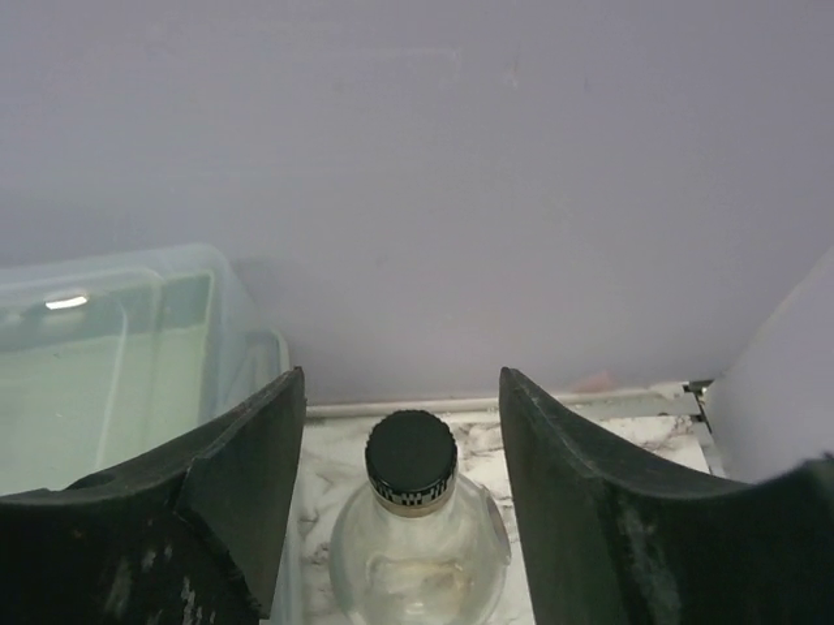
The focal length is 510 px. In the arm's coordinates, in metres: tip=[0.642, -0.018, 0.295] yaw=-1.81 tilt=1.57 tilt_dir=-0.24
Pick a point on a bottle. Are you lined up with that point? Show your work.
Bottle: at (418, 541)
Where the gripper would land if lowered straight down: (403, 414)
Offset right in the picture ≈ 0.004 m
Offset up in the picture ≈ -0.024 m
Picture right, in the arm's axes = (cos(yaw), sin(yaw)) = (cos(-1.81), sin(-1.81)) = (-0.237, -0.972)
Picture up, in the arm's axes = (-sin(yaw), cos(yaw)) = (0.972, -0.237)
Move = offset right × picture right + offset up × picture up = 0.004 × (-0.237, -0.972) + (-0.024) × (0.972, -0.237) = (-0.024, 0.002) m
New position = tip + move = (0.642, -0.018) + (-0.024, 0.002) = (0.618, -0.016) m
Distance to move = √((-0.024)² + 0.002²) = 0.024 m
Lined up (within 0.02 m)? 0.024 ≥ 0.02, so no
